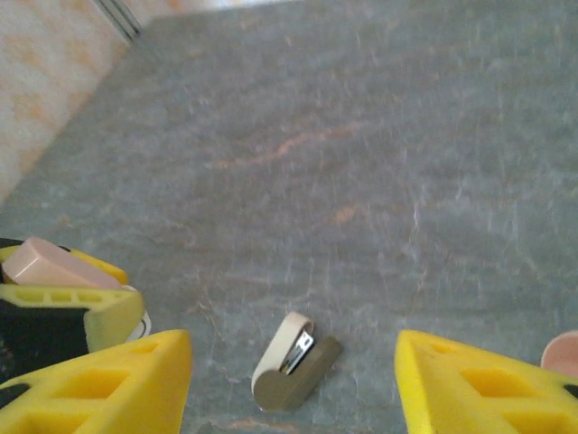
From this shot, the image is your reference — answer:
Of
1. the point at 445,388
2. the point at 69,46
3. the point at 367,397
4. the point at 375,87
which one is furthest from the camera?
the point at 69,46

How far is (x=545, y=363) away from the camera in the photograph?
193 millimetres

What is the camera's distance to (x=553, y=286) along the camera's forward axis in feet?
0.746

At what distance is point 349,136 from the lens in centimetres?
35.5

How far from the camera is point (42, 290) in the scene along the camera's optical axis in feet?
0.515

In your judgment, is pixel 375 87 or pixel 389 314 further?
pixel 375 87

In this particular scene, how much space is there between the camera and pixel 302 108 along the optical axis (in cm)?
40.3

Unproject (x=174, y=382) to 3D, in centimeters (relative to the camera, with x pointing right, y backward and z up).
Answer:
(-2.8, -8.3, -4.0)

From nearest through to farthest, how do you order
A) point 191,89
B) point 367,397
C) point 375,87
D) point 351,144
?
point 367,397, point 351,144, point 375,87, point 191,89

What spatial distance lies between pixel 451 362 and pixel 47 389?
7.7 cm

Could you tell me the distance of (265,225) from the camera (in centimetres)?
33.8

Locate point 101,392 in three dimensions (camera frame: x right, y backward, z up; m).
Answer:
(-0.040, -0.072, -0.037)

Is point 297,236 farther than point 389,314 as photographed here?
Yes

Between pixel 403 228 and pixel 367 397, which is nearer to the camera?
pixel 367 397

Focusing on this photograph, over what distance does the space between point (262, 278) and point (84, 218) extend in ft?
0.919

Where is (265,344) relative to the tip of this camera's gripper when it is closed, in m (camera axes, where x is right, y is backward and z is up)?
(-0.021, -0.185, -0.067)

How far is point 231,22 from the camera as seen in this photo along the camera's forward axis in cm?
57.0

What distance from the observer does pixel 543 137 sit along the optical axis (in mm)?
281

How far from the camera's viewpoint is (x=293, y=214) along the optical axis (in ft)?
1.087

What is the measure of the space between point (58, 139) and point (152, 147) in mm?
234

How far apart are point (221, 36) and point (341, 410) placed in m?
0.543

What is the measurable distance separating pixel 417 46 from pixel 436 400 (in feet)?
1.314

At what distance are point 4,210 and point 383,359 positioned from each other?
0.587 metres

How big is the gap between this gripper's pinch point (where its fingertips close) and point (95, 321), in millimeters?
111

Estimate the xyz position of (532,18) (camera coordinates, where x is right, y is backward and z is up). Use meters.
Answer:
(0.238, -0.347, 0.194)

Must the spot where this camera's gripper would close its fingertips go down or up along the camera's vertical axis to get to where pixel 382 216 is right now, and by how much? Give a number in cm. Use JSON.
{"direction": "up", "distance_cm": 3.3}

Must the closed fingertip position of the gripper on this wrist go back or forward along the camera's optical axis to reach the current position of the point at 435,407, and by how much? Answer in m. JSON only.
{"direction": "back", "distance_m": 0.024}
